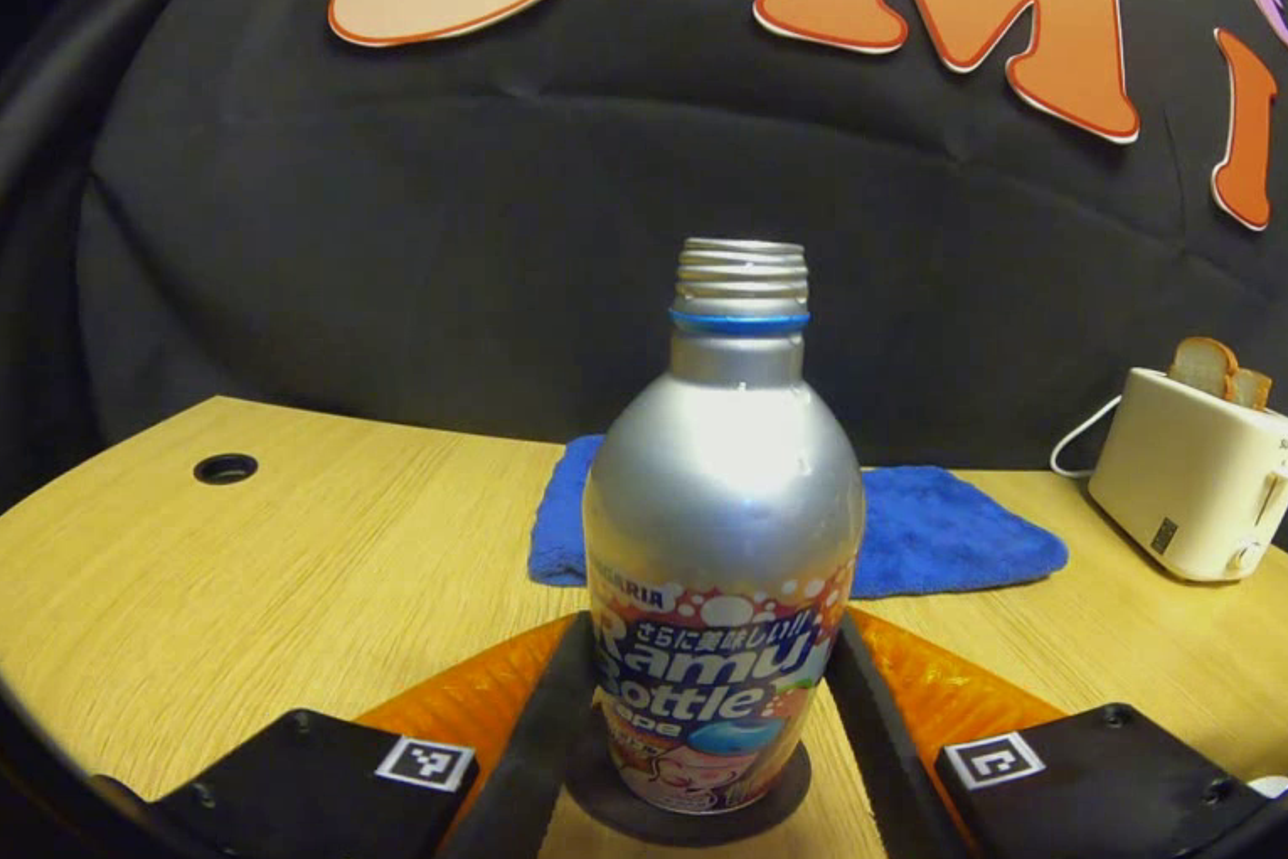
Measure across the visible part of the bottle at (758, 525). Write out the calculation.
Physical size ≈ 5.5 cm
Opposite edges: (583, 525), (862, 525)
Apparent size = 862 − 583 = 279 px
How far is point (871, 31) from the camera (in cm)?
28.6
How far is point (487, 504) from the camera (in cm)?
29.6
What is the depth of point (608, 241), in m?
0.338
